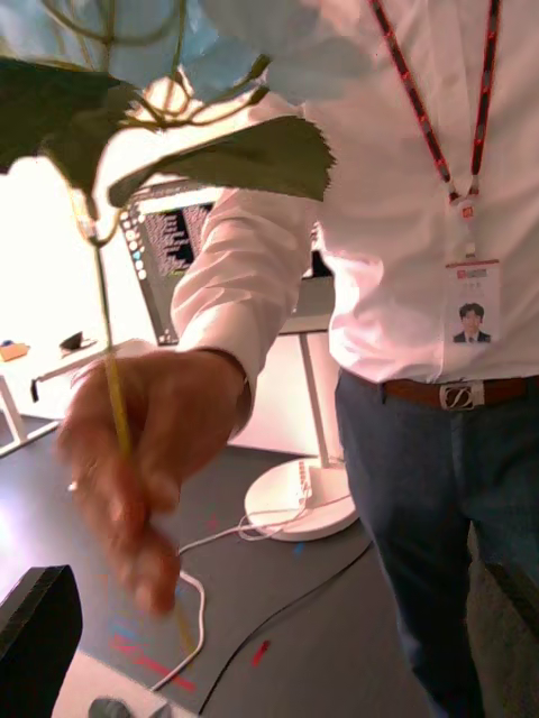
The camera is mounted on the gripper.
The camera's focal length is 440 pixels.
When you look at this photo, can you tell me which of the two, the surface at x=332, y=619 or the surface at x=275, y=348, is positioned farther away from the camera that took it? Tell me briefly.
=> I'd go with the surface at x=275, y=348.
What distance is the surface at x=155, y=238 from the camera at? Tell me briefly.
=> Somewhere near 1.66 m.
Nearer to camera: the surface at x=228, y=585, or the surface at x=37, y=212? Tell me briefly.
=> The surface at x=228, y=585 is in front.
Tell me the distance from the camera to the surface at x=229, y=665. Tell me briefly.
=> That's 1.28 m.
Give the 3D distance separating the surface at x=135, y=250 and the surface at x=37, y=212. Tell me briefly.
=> That's roughly 1.21 m.
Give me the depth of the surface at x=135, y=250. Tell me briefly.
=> About 1.71 m from the camera.
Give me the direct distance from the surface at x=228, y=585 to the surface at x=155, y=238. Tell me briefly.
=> Roughly 1.30 m in a straight line.
